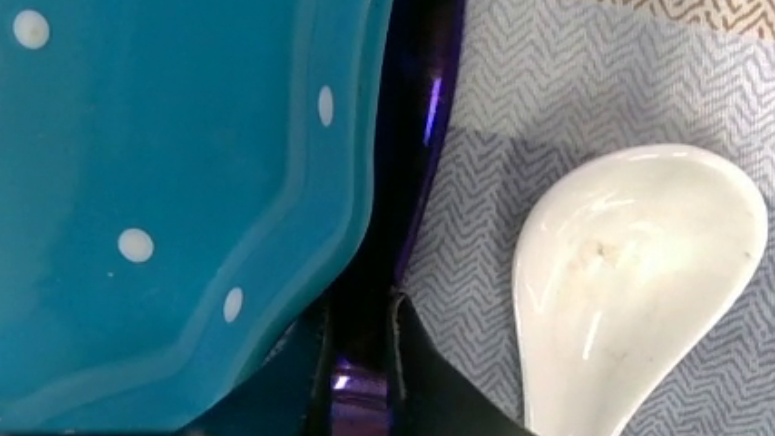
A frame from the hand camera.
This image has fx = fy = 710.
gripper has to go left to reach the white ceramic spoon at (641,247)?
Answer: no
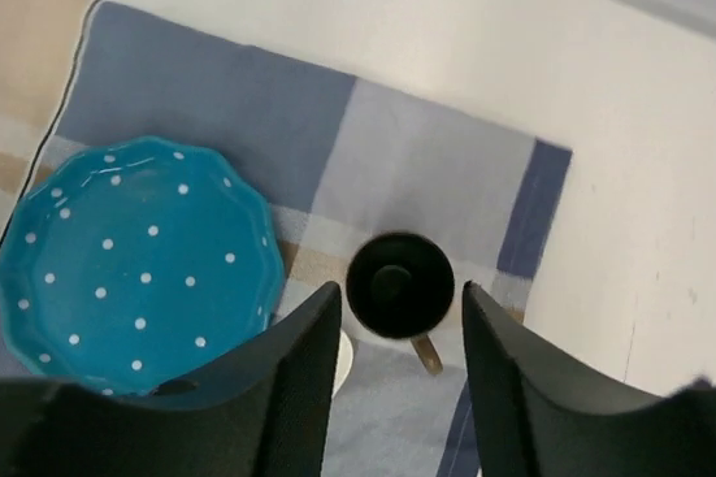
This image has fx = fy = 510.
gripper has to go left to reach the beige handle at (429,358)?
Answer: no
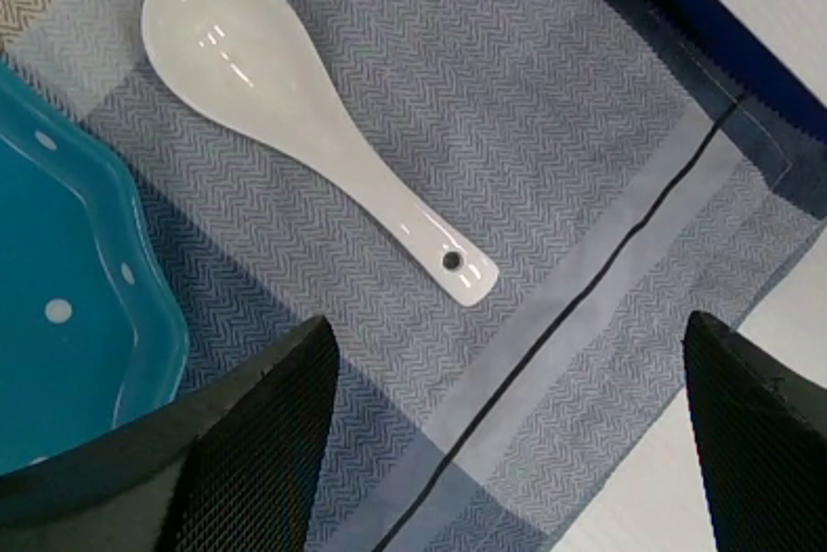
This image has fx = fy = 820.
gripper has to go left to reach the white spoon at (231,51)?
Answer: yes
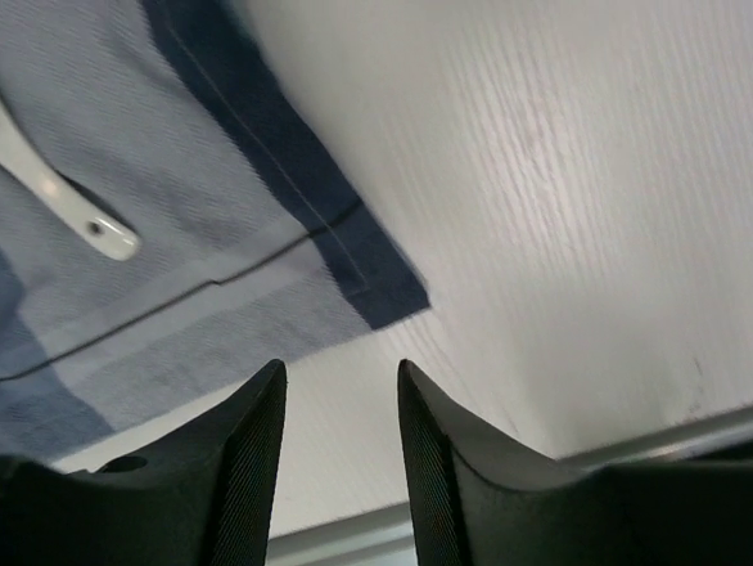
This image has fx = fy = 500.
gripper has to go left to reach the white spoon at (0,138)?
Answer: yes
